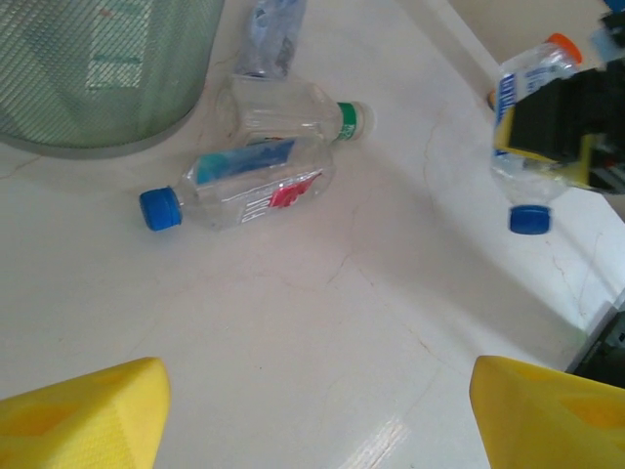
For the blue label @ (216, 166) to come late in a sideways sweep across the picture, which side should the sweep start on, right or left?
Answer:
Right.
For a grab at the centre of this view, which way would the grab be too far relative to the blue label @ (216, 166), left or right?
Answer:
Right.
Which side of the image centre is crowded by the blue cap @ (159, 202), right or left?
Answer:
Left.
